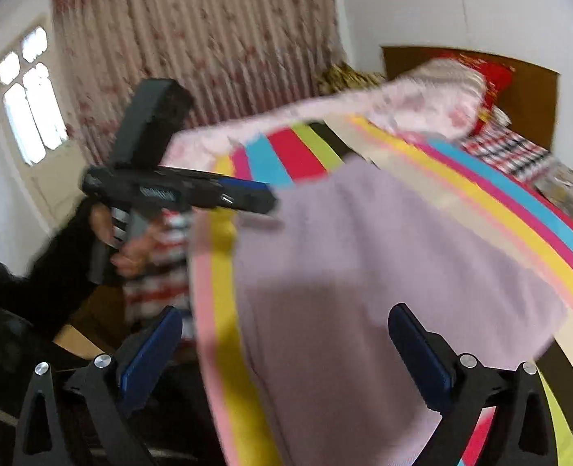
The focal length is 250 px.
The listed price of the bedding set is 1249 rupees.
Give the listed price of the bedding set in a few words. 1249 rupees
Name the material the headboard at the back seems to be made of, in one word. Wood
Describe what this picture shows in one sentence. A mauve cloth item lies on a bed with a colourful striped cover, while a hand holds a black gripper device over it and another gripper's dark fingers show in the foreground.
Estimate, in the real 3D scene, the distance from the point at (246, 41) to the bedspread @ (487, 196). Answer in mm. 2055
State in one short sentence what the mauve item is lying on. The mauve item is on the striped bed cover.
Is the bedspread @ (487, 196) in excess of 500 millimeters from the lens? No
